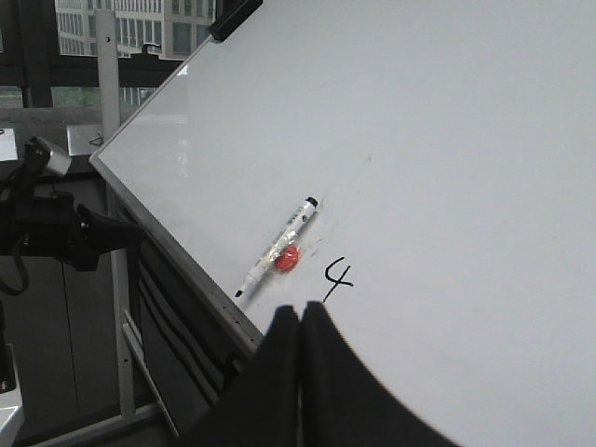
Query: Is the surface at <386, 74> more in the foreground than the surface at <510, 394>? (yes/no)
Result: No.
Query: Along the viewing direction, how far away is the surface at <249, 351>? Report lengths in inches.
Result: 16.8
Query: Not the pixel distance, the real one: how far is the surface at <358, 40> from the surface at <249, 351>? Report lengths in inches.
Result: 17.8
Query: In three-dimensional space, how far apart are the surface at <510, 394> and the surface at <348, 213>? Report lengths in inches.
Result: 8.9
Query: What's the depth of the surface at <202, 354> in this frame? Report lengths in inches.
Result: 22.8
